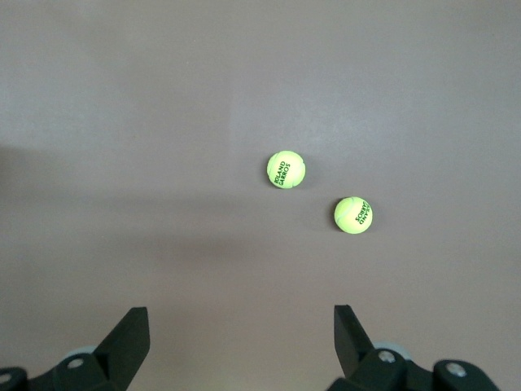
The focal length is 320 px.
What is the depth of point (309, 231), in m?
0.62
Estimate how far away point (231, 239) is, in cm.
62.7
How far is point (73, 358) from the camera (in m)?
0.10
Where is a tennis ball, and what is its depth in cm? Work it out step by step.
Pixel: (286, 167)
Endpoints: (267, 169), (304, 169)
Span in pixels = 304 - 267 = 37 px
True span ≈ 6.6 cm
Depth = focal length * true span / span in pixels = 320 * 6.6 / 37 = 57.1 cm
